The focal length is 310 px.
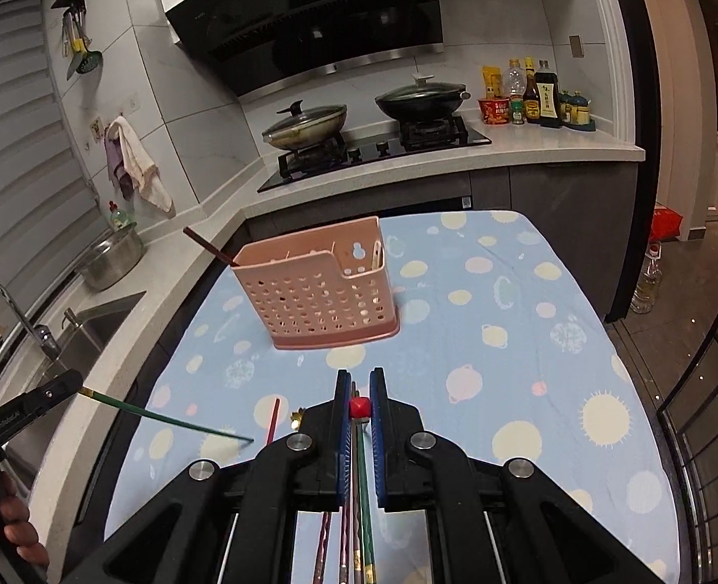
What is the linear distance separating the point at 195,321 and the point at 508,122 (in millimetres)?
1264

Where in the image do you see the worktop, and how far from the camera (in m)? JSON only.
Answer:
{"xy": [538, 286], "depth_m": 0.415}

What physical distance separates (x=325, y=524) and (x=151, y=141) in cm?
108.1

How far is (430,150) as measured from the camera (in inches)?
33.69

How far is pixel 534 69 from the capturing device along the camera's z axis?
33.55 inches

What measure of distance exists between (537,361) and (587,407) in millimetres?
86

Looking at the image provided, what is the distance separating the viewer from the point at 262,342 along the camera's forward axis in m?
0.471

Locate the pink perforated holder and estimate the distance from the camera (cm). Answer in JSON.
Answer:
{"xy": [316, 299], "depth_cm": 38.3}

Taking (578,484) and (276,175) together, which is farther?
(276,175)

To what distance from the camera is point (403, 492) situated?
0.061 meters

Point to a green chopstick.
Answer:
(164, 419)

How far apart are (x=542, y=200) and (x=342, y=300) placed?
30.44 inches

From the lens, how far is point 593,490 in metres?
0.186

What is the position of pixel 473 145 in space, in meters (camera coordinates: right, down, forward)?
(0.339, -0.439, 0.829)

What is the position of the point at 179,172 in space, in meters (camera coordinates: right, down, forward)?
(-0.569, -0.385, 0.837)

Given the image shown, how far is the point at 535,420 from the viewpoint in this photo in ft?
0.878

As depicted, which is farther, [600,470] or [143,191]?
[143,191]

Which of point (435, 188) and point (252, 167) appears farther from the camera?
point (252, 167)

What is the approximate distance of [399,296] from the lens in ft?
1.564

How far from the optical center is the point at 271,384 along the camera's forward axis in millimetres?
401
